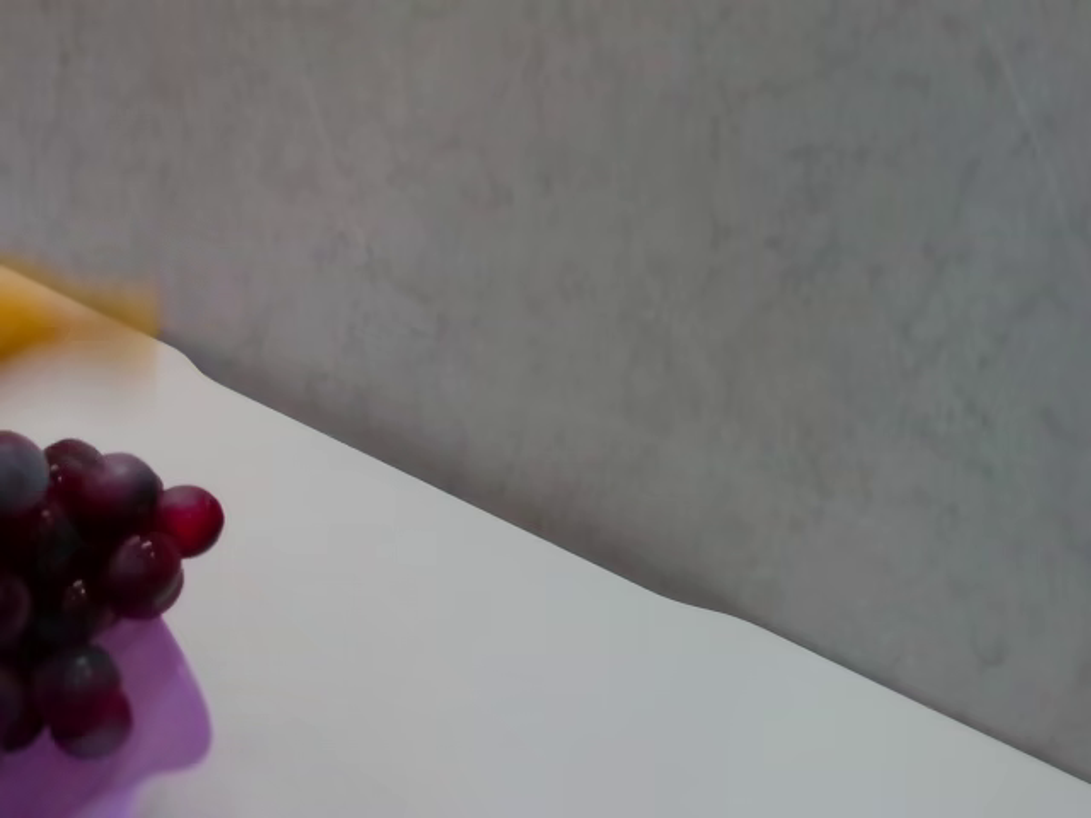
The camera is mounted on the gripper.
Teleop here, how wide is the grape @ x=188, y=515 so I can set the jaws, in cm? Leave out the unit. 1.7
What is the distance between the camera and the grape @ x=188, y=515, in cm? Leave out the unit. 24.1
